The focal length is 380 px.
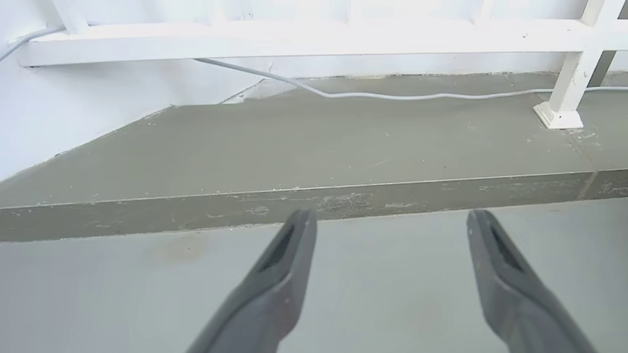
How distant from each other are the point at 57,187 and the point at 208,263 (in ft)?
0.853

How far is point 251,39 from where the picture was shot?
579 mm

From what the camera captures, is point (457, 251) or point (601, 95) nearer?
point (457, 251)

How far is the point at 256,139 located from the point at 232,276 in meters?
0.245

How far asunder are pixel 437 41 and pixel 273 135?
320 millimetres

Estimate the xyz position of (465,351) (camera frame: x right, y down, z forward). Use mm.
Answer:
(195, 227, 459)

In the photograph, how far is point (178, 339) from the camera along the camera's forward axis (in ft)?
1.718

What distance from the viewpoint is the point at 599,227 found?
572 millimetres

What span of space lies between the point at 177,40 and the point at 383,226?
409 mm

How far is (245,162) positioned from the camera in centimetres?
66.1

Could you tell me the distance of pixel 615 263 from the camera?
0.521m

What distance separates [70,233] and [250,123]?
0.334m

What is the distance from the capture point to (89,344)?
53.2 cm

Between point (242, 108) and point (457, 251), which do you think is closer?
point (457, 251)

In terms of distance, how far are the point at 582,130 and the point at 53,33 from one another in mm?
869

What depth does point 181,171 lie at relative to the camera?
0.654m

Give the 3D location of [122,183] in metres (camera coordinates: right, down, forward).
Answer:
(-0.290, 0.013, 0.641)

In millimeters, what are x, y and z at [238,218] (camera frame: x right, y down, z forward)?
(-118, 68, 640)

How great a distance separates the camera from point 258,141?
2.286 ft

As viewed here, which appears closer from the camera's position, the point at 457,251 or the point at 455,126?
the point at 457,251

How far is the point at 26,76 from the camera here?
0.617 meters
